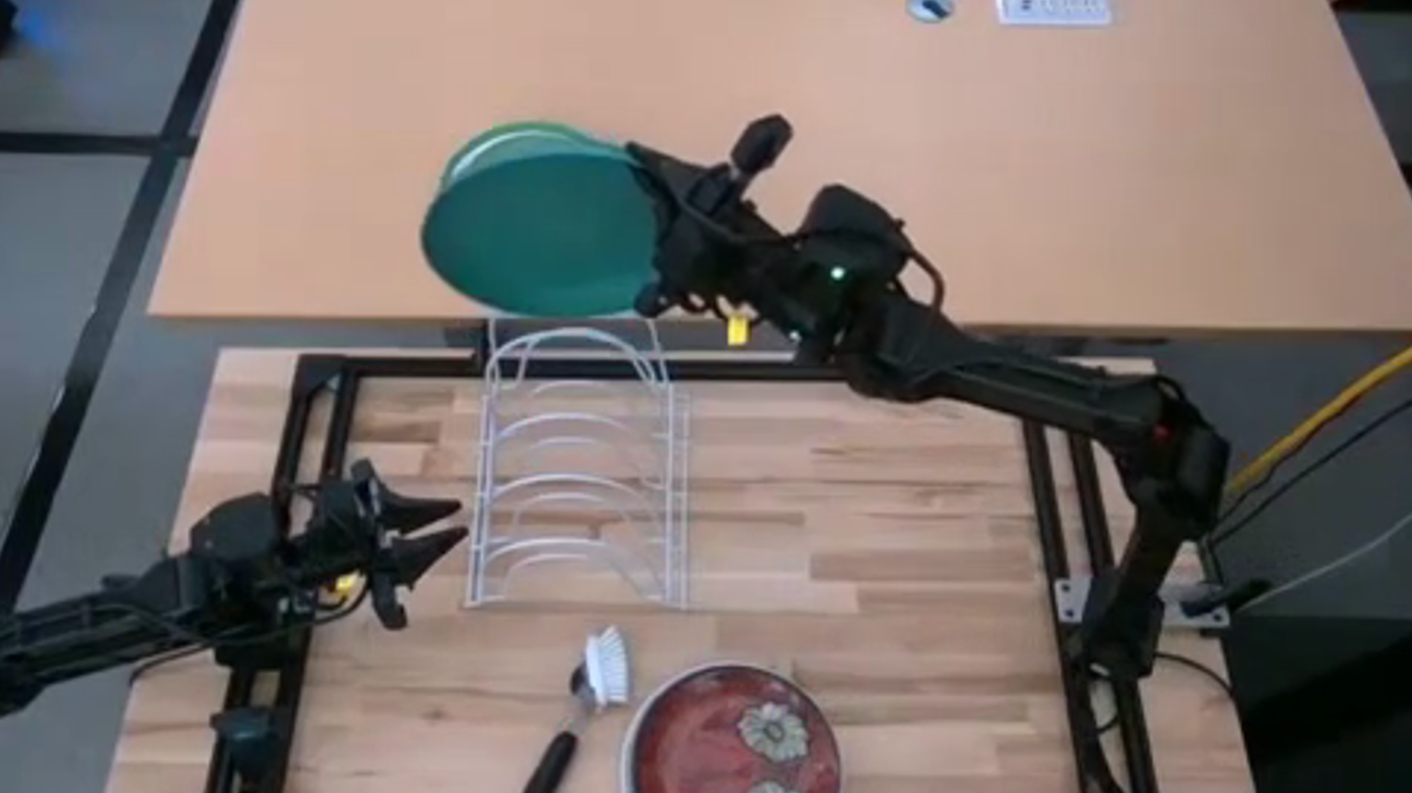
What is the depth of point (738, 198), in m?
0.709
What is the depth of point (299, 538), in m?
0.889
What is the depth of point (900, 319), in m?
0.706
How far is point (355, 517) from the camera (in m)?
0.847
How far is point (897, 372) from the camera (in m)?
0.702
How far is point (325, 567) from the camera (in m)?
0.884
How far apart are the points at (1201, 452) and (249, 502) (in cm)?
77.7
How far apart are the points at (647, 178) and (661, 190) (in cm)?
1.4
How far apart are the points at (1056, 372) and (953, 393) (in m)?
0.074
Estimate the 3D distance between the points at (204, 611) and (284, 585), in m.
0.070
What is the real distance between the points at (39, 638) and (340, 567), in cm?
27.0
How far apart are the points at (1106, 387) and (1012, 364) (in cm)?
6.8
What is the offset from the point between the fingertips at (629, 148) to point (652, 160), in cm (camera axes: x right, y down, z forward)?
1.9, 1.5, -1.5
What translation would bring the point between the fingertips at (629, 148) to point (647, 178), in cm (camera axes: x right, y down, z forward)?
1.4, 2.6, -0.7
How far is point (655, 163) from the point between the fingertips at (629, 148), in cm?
3.2
